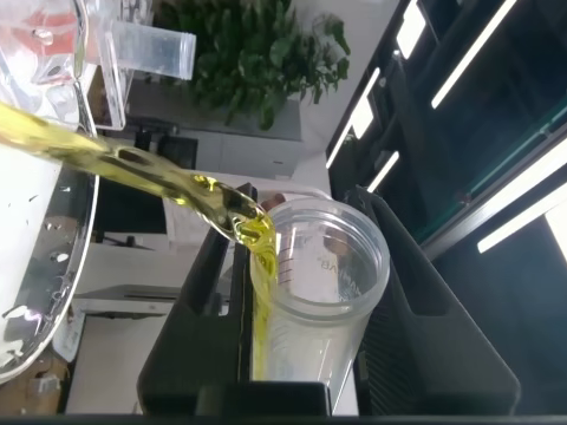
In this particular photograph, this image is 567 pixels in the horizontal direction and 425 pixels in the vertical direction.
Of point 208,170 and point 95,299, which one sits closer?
point 95,299

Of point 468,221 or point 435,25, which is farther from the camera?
point 435,25

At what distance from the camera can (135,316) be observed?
2.88m

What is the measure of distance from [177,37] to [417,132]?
4675 mm

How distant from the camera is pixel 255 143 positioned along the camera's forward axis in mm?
3411

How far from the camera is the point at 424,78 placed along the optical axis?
15.186ft

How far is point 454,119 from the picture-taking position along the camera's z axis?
4.19 meters

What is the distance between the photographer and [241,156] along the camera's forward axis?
11.608 feet

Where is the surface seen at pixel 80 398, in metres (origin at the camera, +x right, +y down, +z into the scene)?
(-1.443, 1.326, 2.652)

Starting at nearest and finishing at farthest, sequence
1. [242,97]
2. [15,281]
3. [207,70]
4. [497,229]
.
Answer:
[15,281] → [207,70] → [242,97] → [497,229]

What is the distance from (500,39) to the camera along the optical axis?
11.965ft

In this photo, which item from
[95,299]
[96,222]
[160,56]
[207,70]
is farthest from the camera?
[207,70]

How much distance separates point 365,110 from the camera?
216.45 inches

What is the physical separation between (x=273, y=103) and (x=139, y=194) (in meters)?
1.93

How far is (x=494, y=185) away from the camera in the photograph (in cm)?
325.4

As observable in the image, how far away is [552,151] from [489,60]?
1499mm

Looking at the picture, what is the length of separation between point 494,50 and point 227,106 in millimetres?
2634

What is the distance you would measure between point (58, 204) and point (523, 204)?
3.69 meters

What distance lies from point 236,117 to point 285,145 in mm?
499

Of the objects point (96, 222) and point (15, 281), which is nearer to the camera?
point (15, 281)

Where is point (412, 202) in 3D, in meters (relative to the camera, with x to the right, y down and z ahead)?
(1.585, -0.122, 4.752)

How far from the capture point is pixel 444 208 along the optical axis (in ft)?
13.38

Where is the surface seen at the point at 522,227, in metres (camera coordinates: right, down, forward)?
(2.063, 0.128, 3.345)
